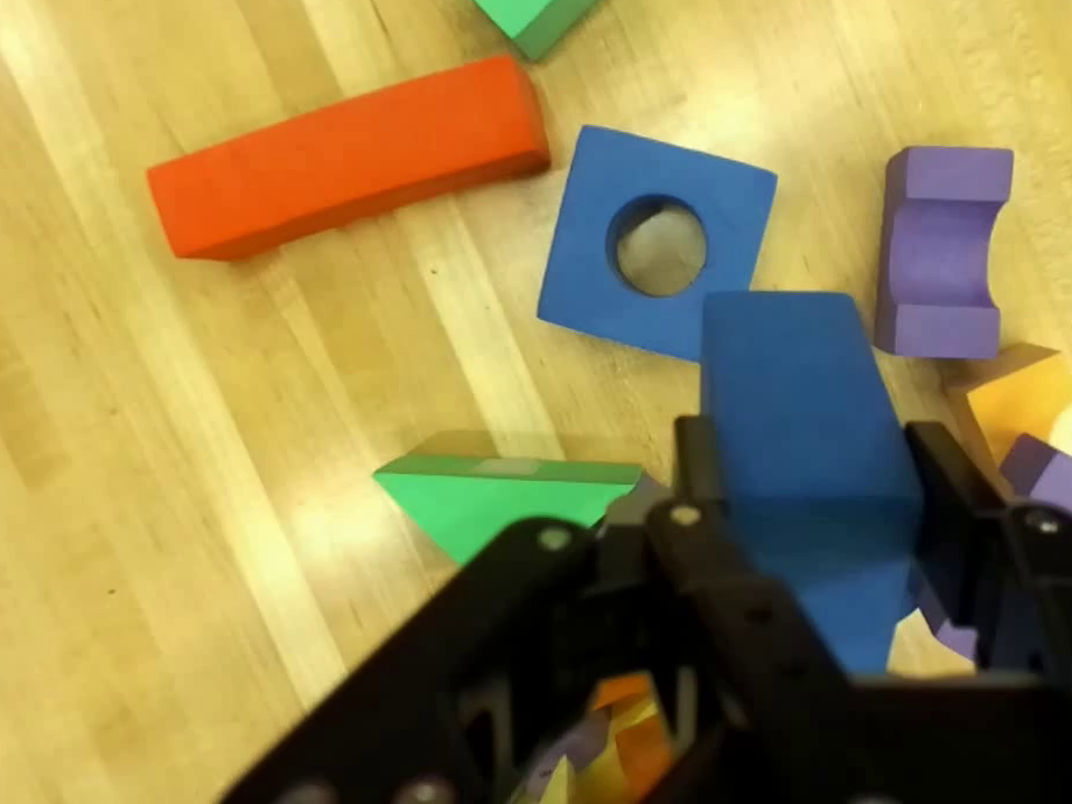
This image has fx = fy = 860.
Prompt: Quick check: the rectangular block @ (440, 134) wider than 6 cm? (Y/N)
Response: N

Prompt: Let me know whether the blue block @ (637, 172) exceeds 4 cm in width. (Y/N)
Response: Y

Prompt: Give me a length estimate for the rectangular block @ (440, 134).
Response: approximately 15.2 cm

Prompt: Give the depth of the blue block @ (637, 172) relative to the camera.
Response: approximately 31.3 cm

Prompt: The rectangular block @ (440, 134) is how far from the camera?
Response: approximately 31.7 cm

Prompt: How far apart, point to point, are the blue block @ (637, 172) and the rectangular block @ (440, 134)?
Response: approximately 7.5 cm

